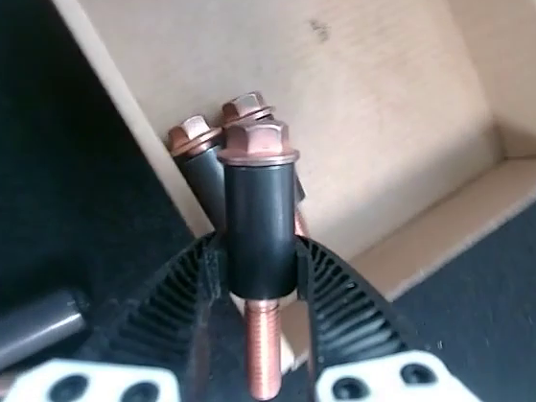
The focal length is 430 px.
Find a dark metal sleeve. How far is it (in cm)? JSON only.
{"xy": [46, 320], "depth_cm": 15.0}
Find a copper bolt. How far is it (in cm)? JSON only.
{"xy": [192, 137], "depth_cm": 15.6}
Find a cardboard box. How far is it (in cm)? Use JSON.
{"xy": [415, 65], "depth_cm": 21.5}
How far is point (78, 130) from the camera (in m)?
0.17
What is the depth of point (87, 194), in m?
0.17
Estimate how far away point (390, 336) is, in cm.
8.9
